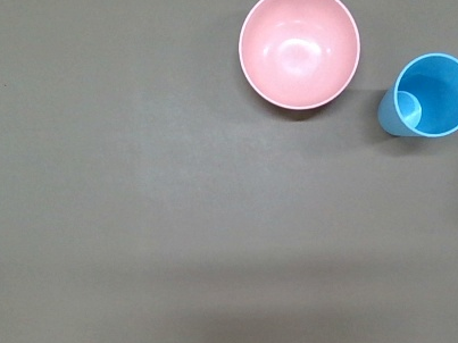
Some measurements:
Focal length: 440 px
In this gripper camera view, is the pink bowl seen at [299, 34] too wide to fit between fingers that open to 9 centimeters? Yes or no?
Yes

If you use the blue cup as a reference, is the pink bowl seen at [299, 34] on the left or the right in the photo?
Left

